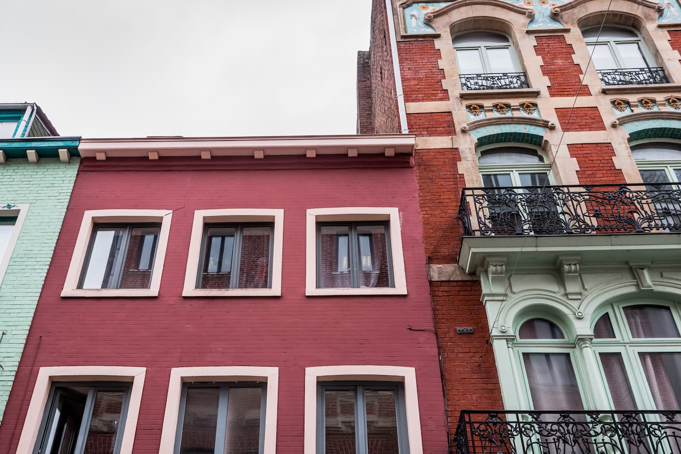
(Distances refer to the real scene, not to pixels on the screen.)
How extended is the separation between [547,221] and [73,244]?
8076 millimetres

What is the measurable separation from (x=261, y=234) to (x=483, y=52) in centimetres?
684

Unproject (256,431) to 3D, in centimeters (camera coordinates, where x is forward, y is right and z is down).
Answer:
(913, -121, 296)

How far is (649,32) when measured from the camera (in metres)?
14.4

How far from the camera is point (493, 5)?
14932 mm

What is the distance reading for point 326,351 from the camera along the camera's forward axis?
9.73 meters

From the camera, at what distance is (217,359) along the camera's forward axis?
9609 millimetres

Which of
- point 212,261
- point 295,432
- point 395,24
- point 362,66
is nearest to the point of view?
point 295,432

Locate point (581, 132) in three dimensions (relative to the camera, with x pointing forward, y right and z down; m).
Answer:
(12.49, 4.59, -1.80)

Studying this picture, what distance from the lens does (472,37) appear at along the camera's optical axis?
1490 centimetres

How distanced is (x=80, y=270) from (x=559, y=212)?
26.5 ft

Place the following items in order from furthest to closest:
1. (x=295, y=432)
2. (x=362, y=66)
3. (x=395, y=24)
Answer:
(x=362, y=66)
(x=395, y=24)
(x=295, y=432)

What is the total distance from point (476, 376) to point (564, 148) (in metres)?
5.11

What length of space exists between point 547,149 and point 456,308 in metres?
4.21

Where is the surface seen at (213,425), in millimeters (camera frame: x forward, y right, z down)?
(9188, -1856, 2914)

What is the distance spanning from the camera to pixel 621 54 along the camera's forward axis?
14315mm

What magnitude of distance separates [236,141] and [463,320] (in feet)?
17.7

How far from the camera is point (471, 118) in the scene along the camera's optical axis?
12.9 meters

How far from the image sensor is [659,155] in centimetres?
1259

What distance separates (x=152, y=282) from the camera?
10487mm

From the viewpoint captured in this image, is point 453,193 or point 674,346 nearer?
point 674,346

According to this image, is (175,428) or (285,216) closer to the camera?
(175,428)

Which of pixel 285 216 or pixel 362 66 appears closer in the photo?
pixel 285 216
